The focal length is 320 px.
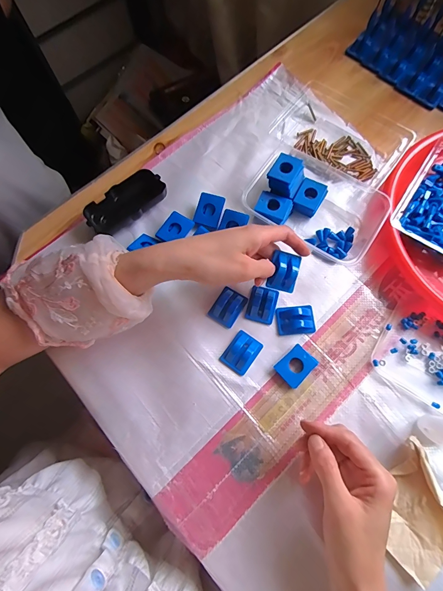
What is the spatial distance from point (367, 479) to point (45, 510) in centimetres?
29.8

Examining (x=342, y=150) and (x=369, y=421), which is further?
(x=342, y=150)

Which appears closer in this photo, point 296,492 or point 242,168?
point 296,492

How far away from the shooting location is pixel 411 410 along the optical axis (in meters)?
0.350

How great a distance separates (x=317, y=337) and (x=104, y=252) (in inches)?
10.13

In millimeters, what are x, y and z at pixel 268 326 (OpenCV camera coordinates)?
(57, 38, 386)

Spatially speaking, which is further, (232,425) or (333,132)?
(333,132)

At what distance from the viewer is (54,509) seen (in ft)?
1.010

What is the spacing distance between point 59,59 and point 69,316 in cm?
102.6

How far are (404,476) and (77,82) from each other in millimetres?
1305

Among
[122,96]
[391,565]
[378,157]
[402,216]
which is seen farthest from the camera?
[122,96]

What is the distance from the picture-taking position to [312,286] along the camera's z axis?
40.3cm

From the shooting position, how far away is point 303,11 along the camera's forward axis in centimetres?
75.5

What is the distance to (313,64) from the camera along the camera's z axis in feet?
1.706

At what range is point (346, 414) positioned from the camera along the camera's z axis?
1.157ft

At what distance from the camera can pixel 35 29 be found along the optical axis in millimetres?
840

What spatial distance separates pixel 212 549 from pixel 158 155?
490 millimetres

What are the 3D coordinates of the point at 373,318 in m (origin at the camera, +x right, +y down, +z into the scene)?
(0.185, 0.029, 0.384)

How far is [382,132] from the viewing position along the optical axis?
1.536 feet

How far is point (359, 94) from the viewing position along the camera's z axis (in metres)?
0.496

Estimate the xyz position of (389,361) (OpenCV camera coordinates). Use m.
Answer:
(0.195, 0.077, 0.366)

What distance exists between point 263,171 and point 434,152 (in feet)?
0.755

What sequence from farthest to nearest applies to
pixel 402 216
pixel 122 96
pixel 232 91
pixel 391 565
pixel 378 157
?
pixel 122 96
pixel 232 91
pixel 378 157
pixel 402 216
pixel 391 565
